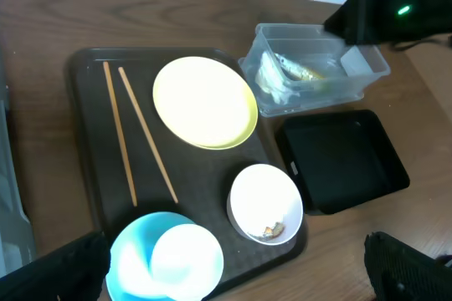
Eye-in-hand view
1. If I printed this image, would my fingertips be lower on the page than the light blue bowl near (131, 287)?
no
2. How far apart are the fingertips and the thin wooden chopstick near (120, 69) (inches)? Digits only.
16.8
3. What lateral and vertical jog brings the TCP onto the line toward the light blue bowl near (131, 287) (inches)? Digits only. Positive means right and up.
[-4.9, -8.6]
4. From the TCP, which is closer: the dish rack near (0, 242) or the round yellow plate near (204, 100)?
dish rack
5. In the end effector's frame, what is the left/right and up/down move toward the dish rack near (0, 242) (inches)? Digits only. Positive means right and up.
[-7.5, -3.6]
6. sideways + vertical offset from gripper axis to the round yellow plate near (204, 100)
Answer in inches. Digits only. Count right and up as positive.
[-2.2, -2.3]
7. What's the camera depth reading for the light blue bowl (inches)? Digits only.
12.8
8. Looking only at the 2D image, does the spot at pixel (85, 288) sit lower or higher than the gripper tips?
lower
